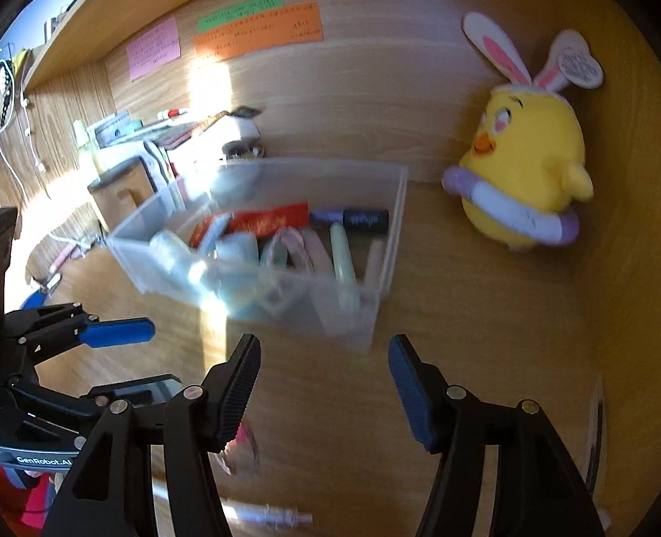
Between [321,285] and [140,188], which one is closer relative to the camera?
[321,285]

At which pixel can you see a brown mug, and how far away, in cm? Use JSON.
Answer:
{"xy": [120, 191], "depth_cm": 24.9}

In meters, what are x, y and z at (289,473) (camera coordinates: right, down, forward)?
(-0.024, 0.122, 0.124)

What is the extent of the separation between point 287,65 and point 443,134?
0.768 feet

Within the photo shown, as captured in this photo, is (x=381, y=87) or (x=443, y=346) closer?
(x=443, y=346)

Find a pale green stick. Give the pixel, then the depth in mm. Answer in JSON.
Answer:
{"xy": [342, 258], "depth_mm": 225}

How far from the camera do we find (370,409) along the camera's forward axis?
0.15 metres

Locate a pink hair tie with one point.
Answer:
[240, 446]

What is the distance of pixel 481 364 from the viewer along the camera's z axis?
0.16 metres

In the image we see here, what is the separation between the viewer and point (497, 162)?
0.19m

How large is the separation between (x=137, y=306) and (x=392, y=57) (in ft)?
1.38

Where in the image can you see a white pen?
(263, 515)

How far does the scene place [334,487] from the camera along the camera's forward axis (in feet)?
0.38

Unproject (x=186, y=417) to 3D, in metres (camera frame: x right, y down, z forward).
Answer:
(-0.040, 0.042, 0.058)

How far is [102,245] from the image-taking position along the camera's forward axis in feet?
1.10

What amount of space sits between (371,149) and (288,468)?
0.38 meters

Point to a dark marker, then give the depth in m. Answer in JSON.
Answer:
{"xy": [362, 219], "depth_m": 0.259}

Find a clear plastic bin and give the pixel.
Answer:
(387,230)

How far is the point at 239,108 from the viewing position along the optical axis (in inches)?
12.19

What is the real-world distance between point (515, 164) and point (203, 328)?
0.31 meters

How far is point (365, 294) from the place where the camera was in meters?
0.14

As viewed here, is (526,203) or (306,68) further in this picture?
(306,68)

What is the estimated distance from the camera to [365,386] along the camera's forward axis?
165 mm
